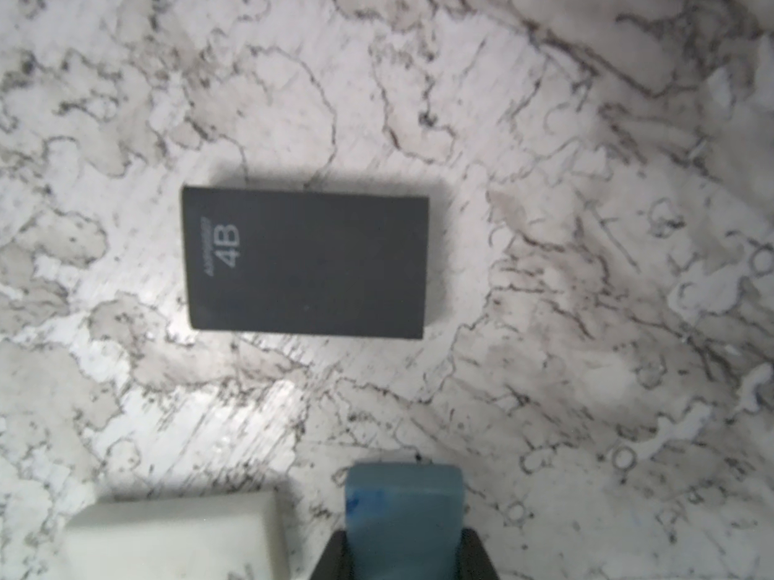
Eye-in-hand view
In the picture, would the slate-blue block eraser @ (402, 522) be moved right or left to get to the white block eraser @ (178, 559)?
left

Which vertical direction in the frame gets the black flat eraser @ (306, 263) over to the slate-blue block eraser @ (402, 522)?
down

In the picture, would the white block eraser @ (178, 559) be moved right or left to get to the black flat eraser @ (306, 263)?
right

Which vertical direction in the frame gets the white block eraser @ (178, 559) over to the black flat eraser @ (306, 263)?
up

